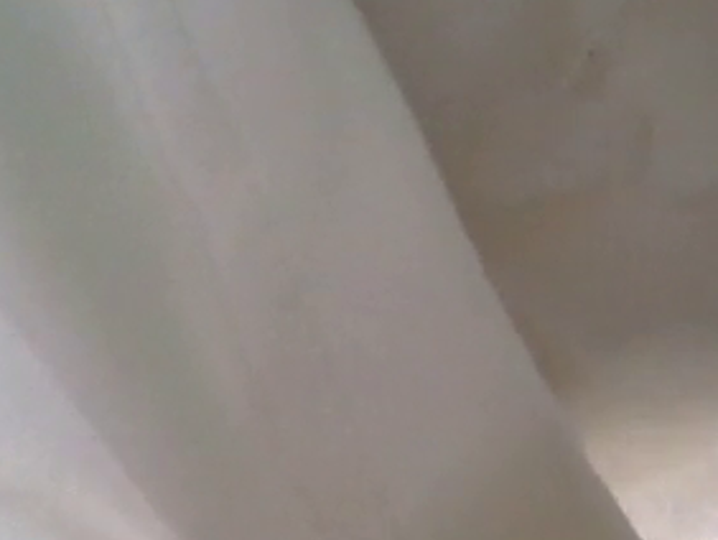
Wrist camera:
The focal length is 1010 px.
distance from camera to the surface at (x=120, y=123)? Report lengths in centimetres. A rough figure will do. 13 cm
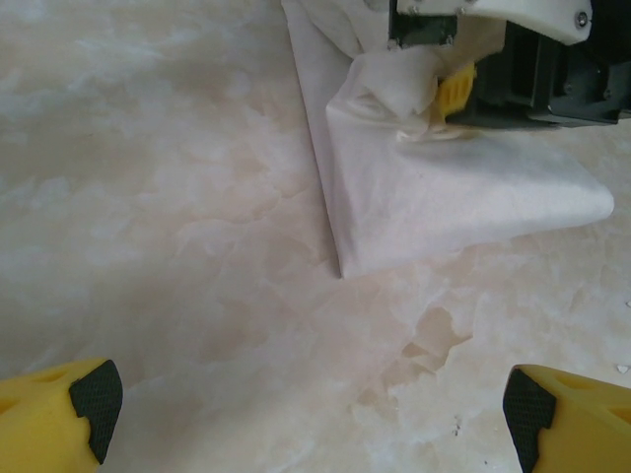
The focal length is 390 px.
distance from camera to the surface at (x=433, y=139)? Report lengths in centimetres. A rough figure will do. 22 cm
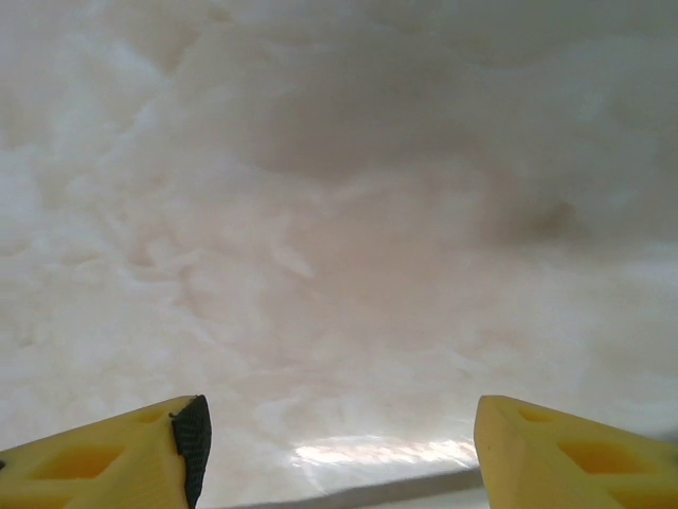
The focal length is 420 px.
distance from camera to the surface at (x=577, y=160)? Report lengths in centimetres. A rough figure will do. 12 cm
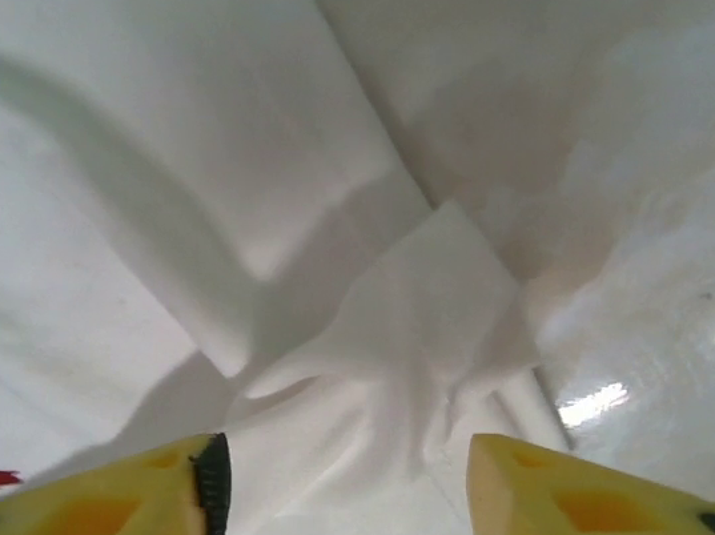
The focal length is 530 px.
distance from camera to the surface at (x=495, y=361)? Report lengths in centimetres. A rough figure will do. 11 cm
